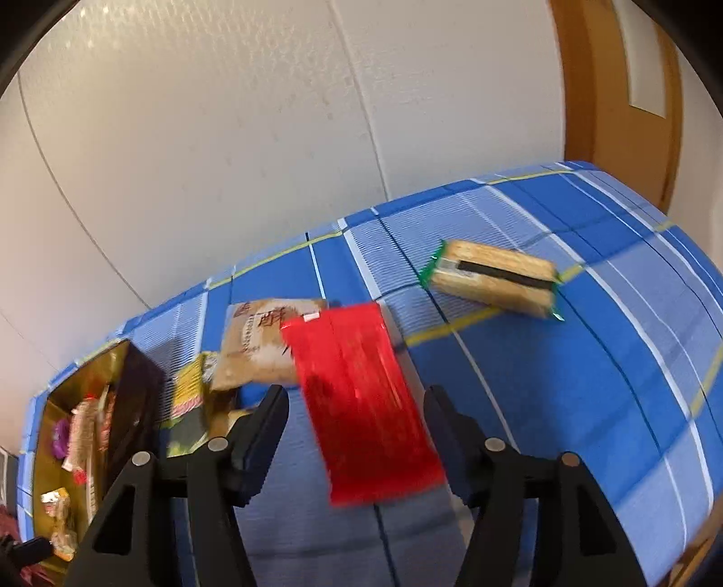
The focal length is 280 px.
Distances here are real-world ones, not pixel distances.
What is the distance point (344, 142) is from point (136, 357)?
0.31 metres

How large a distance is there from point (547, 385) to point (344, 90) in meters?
0.33

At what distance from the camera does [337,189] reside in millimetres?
320

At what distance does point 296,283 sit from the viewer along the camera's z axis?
250 millimetres

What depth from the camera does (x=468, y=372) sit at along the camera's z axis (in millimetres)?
156

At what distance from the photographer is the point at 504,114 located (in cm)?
27.9

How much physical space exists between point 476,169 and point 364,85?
0.20 meters

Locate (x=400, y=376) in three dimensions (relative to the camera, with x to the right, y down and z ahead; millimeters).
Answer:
(23, 33, 144)

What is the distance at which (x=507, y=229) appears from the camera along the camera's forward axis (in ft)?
0.74

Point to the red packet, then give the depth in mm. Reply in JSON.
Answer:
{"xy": [366, 402], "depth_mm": 139}

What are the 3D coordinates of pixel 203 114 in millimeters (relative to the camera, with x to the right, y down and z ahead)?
(-163, -213, 206)

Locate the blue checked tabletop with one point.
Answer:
(588, 407)

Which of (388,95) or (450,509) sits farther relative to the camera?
(388,95)

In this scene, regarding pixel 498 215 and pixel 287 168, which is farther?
pixel 287 168

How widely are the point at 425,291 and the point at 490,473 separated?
15.5cm

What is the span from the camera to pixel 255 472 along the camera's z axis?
2.79 inches

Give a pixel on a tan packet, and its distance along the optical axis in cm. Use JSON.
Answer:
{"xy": [258, 348], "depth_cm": 17.2}

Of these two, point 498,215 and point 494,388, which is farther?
point 498,215

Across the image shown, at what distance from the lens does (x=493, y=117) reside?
282mm

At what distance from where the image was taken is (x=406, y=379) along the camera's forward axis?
0.538ft
